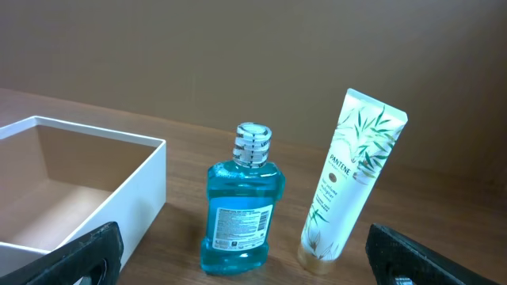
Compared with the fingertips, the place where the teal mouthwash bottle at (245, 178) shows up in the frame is higher.
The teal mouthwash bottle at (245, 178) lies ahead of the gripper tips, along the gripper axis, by 5 in.
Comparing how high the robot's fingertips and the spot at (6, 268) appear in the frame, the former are higher.
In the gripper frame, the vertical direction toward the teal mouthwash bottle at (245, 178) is down.
